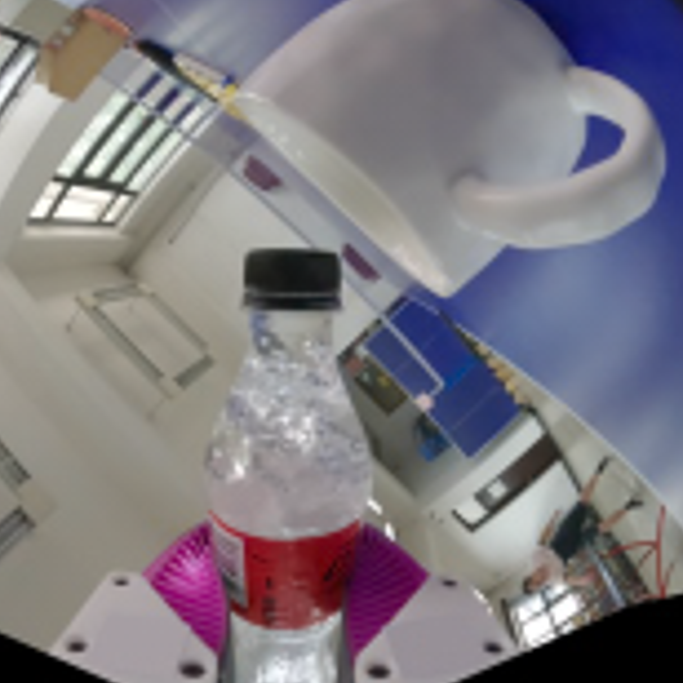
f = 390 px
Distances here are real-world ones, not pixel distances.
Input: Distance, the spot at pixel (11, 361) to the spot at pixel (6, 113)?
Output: 2.6 m.
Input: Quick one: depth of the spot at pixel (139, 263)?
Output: 6.3 m.
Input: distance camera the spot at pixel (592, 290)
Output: 0.2 m.
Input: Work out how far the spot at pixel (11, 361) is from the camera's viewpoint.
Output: 2.7 m.
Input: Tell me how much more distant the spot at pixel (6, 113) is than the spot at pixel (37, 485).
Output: 0.3 m.
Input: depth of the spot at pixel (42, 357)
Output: 2.6 m.
